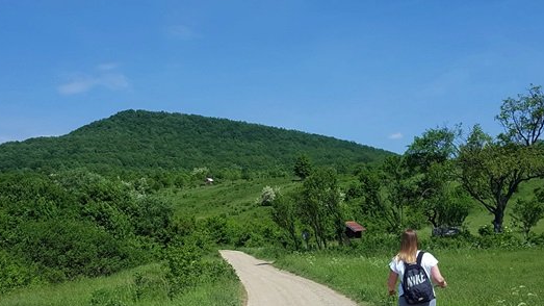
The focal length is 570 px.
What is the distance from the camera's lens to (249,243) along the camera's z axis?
7069 cm

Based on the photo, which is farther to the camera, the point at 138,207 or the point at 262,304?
the point at 138,207

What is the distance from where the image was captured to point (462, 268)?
27.3 meters

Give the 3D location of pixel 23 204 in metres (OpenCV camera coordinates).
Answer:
(-18.34, 3.81, 40.54)

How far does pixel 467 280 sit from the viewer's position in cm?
2142

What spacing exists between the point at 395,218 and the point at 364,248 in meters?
10.3

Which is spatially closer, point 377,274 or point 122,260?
point 377,274

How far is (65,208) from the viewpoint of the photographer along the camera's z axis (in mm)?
44132

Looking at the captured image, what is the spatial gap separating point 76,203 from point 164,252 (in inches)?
427

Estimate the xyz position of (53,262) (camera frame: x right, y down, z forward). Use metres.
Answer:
(-13.07, 6.57, 32.72)

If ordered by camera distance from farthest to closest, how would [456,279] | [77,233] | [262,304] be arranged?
[77,233] > [456,279] > [262,304]

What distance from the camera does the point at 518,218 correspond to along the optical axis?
53.6m

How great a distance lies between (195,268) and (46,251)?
1314cm

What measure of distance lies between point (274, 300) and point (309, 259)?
2025cm

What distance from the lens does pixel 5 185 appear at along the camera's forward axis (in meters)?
45.4

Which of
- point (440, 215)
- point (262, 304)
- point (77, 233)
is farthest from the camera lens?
point (440, 215)

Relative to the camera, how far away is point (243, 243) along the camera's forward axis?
2830 inches

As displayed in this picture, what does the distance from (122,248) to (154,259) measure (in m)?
4.13

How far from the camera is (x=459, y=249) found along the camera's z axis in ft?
138

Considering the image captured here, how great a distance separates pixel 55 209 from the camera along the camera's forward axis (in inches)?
1678

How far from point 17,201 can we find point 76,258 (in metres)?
11.2

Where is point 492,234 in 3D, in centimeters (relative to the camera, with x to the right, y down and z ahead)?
(1696, 642, 4478)

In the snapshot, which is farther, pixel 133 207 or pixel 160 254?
pixel 133 207
